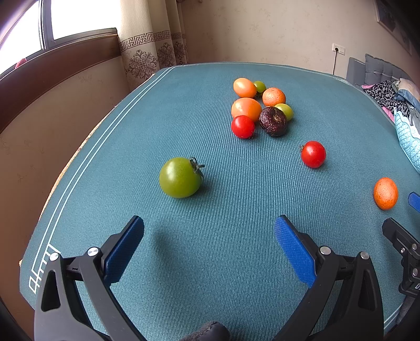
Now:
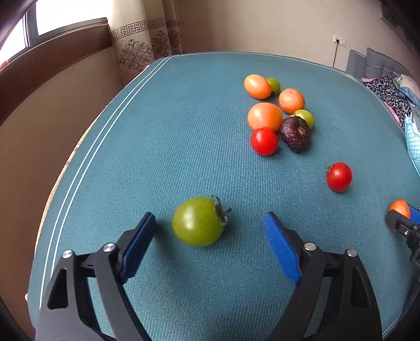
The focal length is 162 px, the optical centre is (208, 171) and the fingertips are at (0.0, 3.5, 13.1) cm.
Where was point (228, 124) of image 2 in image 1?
[216, 117]
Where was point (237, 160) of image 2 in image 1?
[219, 141]
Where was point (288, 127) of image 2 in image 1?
[263, 115]
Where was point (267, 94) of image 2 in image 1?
[252, 94]
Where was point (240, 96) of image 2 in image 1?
[229, 96]
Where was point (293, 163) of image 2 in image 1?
[270, 145]
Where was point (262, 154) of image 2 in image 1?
[241, 136]
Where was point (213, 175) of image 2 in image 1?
[198, 152]
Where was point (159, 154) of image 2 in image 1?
[158, 139]
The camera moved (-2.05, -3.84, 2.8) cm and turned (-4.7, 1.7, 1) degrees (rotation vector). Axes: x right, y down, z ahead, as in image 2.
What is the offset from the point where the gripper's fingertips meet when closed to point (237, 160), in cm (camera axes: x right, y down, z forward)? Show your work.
Match in image 1: (219, 141)
Lens distortion: small
Corrected for the turn = (219, 141) rotated by (4.7, -1.7, -1) degrees = (214, 127)
Parallax in y = 127 - 160 = -33 px
Pixels from centre = 127 - 171 = -44 px
Depth = (focal length · move down - pixels from centre · move ahead) / parallax = (162 · (-3.84) - (-44) · 2.8) / (-33) = (-622.08 - (-123.2)) / (-33) = -498.88 / (-33) = 15.1 cm
Right of the camera = (x - centre x) · depth / focal length = (237 - 208) · 15.1 / 162 = 2.7 cm
Down from the camera = (y - centre y) · depth / focal length = (160 - 171) · 15.1 / 162 = -1.0 cm
From the fingertips = (right, down, depth) - fingertips = (2.7, -1.0, 15.1) - (0.0, 3.5, 13.1) = (2.7, -4.5, 2.0) cm
Between the fingers? no
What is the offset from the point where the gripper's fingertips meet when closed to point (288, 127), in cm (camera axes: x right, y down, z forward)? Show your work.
Match in image 1: (263, 115)
Lens distortion: too large to triangulate
Depth by eye ≈ 14.4 cm
Right of the camera ≈ 8.1 cm
Down from the camera ≈ -4.5 cm
From the fingertips = (right, down, depth) - fingertips = (8.1, -4.5, 14.4) - (0.0, 3.5, 13.1) = (8.1, -8.0, 1.3) cm
Between the fingers? no
